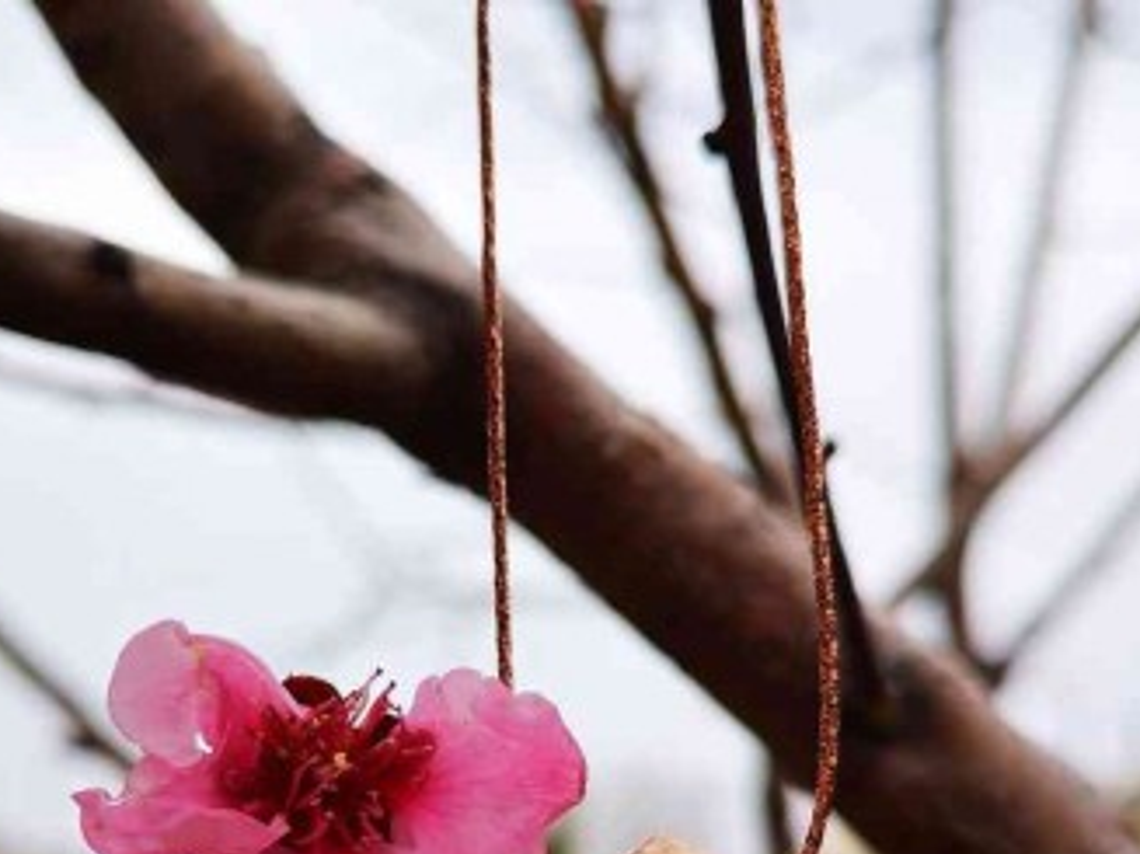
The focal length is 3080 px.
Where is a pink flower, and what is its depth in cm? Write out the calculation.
Position in the image: (332, 806)
Endpoints: (85, 789), (542, 845)
Apparent span = √((542 - 85)² + (845 - 789)²) = 460 px
Physical span ≈ 2.8 cm
Depth = focal length × physical span / apparent span = 3080 × 2.8 / 460 = 18.7 cm
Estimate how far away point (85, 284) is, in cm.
21.2
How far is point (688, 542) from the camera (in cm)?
23.1
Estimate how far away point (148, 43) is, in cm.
23.9
